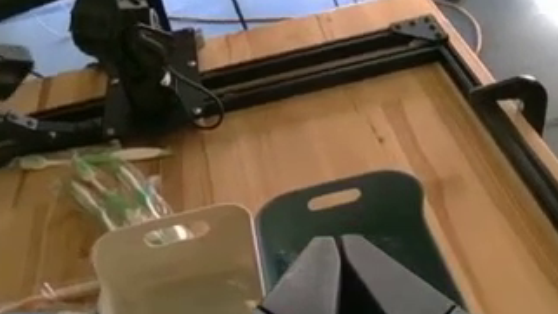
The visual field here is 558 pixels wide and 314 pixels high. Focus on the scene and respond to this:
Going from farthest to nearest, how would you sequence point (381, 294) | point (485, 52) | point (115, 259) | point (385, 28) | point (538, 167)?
point (485, 52) → point (385, 28) → point (538, 167) → point (115, 259) → point (381, 294)

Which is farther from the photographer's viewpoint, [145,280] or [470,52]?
[470,52]

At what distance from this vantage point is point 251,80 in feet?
2.416

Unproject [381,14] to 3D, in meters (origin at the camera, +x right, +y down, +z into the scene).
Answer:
(0.145, -0.201, 0.787)

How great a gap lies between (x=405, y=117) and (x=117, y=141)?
1.129 feet

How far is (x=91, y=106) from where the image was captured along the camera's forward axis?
73.7 cm

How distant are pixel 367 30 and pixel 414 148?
0.751 feet

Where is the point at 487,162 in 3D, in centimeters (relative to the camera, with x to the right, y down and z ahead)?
(21.4, 0.5, 57.1)

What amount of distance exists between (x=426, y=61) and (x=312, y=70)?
0.145 m

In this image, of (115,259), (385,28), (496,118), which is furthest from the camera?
(385,28)

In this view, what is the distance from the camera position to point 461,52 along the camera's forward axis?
68.2 cm

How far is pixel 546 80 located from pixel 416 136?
4.970 feet

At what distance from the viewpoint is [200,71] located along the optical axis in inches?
29.65

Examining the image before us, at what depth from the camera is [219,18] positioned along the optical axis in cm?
253.2

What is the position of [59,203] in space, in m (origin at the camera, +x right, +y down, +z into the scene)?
(-0.245, 0.053, 0.633)

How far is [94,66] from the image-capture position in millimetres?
834

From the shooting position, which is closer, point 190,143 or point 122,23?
point 122,23

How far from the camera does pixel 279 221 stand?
48.1 cm

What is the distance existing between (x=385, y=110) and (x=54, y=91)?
1.534 ft

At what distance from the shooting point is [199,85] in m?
0.701

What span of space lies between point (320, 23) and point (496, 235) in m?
0.423

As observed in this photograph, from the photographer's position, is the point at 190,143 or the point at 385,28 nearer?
the point at 190,143

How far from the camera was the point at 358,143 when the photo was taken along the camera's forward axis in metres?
0.625
